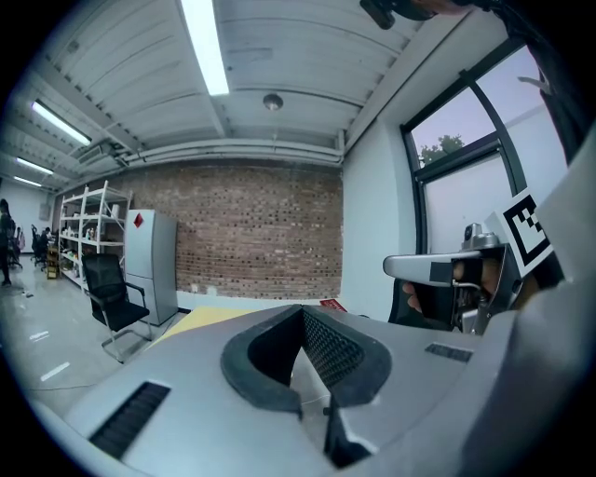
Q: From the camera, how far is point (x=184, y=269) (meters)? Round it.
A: 1.7
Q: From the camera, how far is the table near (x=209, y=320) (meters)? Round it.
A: 0.6
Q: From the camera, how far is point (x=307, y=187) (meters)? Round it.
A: 2.1
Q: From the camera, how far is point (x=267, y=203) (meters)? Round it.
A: 2.0
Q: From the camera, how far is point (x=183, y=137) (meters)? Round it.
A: 1.6
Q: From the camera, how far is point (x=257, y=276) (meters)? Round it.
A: 1.9
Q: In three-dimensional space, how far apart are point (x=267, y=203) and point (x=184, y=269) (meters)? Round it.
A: 1.6
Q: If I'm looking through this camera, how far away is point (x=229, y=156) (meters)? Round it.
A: 1.9
